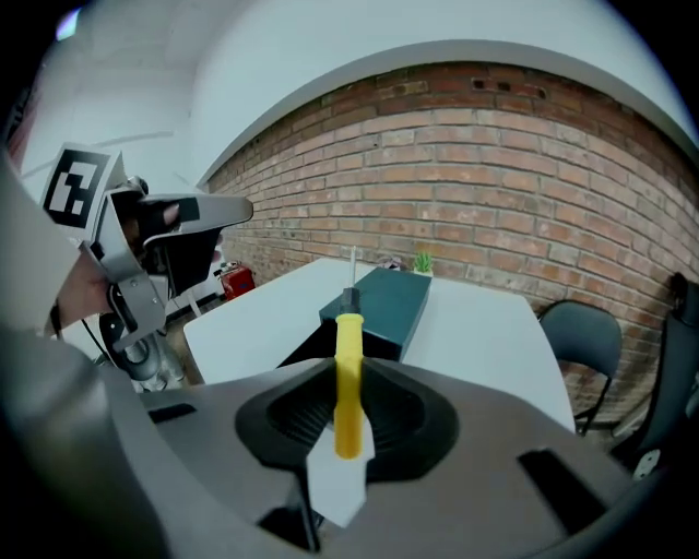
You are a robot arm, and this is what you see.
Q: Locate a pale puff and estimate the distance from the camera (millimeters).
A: not found
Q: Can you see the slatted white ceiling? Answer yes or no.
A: no
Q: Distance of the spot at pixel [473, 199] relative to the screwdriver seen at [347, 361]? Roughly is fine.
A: ~516 millimetres
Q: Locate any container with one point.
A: [388, 300]
